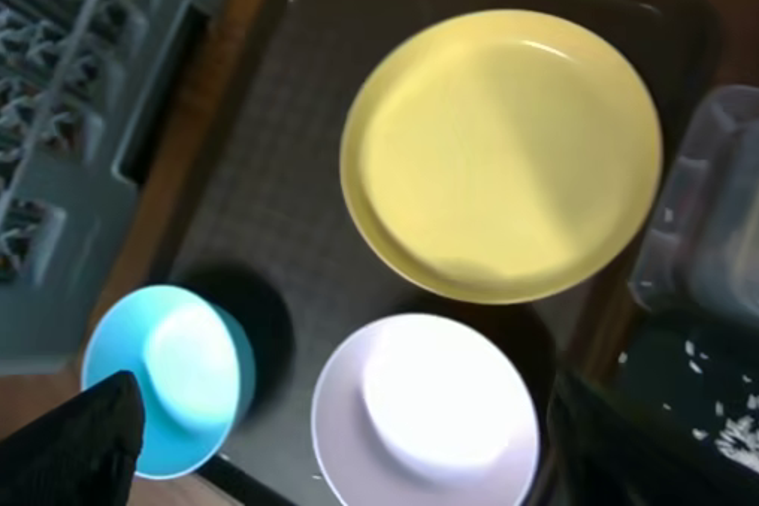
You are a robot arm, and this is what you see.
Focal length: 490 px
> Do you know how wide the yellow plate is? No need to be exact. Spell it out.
Eighteen centimetres
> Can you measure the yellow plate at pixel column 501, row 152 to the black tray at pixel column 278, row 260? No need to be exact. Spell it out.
Seventeen centimetres
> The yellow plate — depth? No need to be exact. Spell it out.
Thirty-one centimetres
